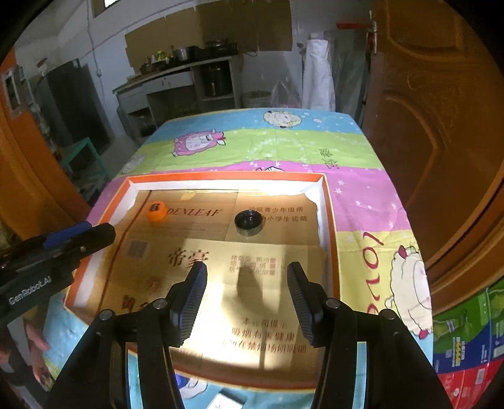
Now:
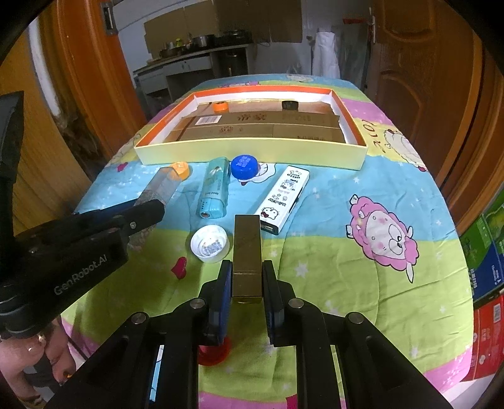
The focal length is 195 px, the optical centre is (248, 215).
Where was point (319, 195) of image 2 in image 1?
out of view
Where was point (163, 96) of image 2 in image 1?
[145, 114]
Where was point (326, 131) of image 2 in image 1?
hidden
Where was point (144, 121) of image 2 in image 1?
[84, 213]
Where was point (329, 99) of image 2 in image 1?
[316, 192]
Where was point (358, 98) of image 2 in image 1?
[362, 159]
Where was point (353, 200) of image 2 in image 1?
out of view
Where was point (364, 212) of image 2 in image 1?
out of view
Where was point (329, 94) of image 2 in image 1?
[318, 182]
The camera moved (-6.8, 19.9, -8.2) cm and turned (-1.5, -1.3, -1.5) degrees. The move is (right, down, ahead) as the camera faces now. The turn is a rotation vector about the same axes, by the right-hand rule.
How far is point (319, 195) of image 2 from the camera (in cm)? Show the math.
Match in image 1: out of view, so can't triangulate
Depth ≈ 18.1 cm
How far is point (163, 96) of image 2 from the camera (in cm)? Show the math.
Match in image 1: (145, 114)
Lens distortion: too large to triangulate
Depth ≈ 167.1 cm
